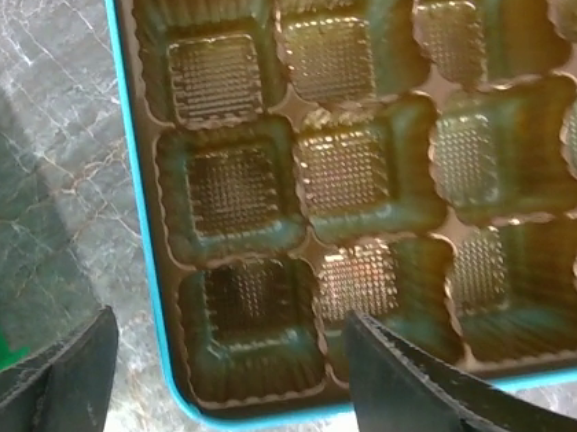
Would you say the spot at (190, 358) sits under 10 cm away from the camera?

no

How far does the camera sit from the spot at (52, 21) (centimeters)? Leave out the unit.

20

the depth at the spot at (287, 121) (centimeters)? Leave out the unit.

20

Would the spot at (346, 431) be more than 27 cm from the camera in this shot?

no

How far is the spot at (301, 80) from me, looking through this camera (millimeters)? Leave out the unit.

205

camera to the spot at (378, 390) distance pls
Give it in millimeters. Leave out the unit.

112

